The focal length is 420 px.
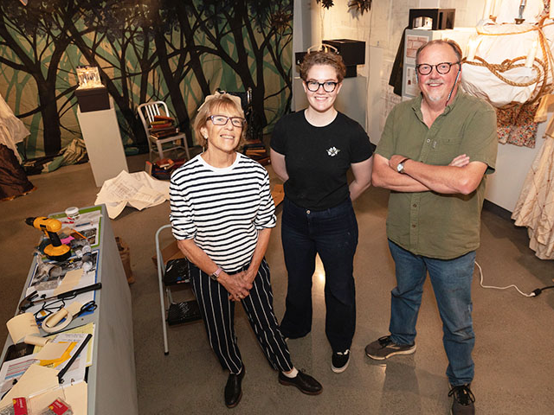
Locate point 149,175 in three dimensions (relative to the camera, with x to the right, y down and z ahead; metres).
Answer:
(-1.55, -0.38, 5.12)

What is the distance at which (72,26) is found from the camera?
569 cm

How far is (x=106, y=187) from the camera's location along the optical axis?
16.0ft

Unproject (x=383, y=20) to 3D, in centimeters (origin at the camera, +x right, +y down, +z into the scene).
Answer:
(125, -218, 479)

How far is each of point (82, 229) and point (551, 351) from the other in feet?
9.33

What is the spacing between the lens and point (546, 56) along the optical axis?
2.29m

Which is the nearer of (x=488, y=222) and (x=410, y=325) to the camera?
(x=410, y=325)

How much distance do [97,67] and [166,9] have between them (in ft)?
4.15

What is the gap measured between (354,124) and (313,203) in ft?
1.32

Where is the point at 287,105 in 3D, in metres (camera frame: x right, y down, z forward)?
(0.20, -1.79, 7.32)

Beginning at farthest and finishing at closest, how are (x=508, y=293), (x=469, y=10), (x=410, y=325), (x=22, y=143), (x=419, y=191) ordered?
(x=22, y=143) > (x=469, y=10) > (x=508, y=293) > (x=410, y=325) > (x=419, y=191)

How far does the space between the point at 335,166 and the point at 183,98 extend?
205 inches

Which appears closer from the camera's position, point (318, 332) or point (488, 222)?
point (318, 332)

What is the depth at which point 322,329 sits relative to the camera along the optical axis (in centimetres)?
270

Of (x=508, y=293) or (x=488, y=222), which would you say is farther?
(x=488, y=222)

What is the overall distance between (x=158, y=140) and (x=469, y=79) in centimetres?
414

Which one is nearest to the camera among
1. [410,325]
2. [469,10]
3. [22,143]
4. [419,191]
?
[419,191]

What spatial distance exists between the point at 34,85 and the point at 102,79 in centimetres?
87

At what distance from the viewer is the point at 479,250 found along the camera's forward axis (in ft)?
11.3

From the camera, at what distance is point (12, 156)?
520cm

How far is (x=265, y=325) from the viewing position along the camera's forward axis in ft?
6.73

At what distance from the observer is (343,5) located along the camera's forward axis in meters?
5.51

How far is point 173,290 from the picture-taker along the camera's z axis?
3204mm
